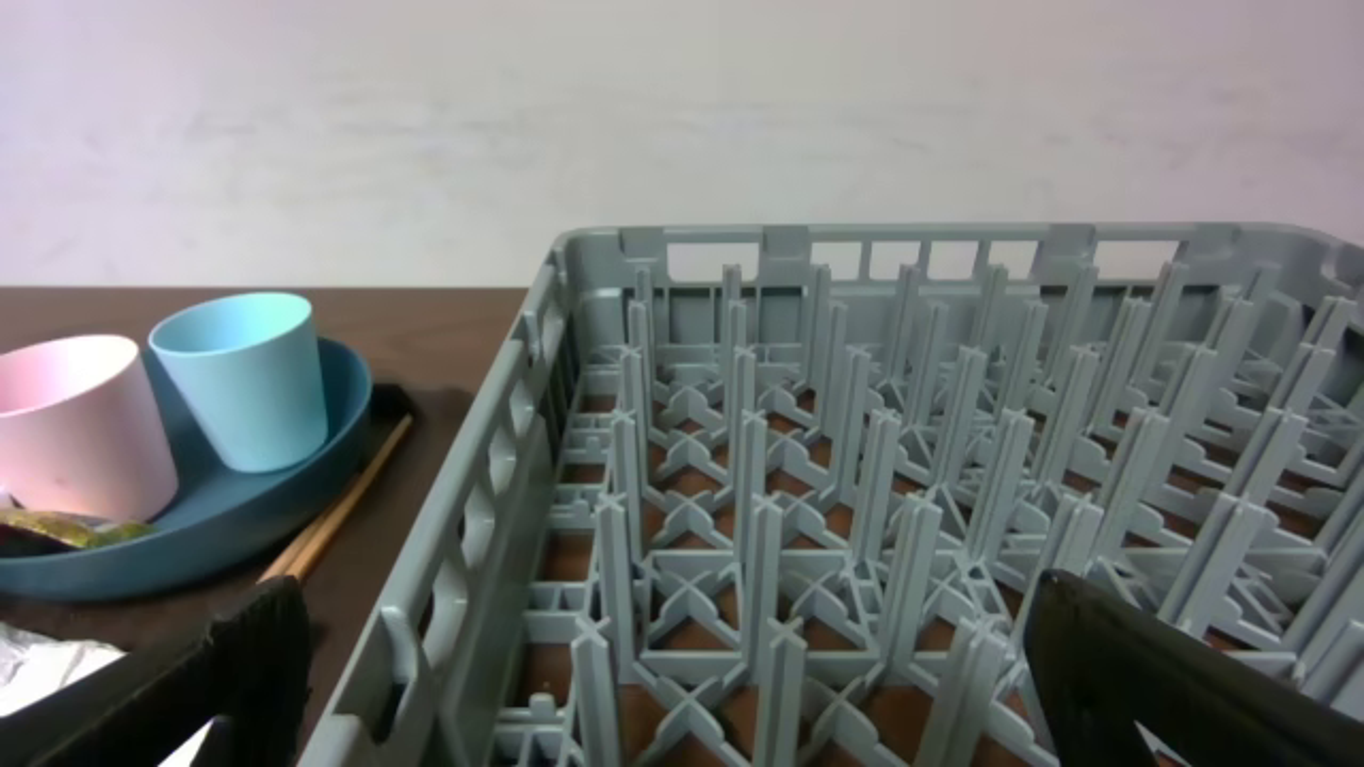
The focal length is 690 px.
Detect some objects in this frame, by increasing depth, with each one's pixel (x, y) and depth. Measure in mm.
green wrapped snack: [67, 531], 289 mm
blue round tray: [220, 516], 293 mm
pink cup: [82, 431], 310 mm
wooden chopsticks: [301, 555], 327 mm
light blue cup: [246, 367], 338 mm
gray plastic dish rack: [772, 495], 365 mm

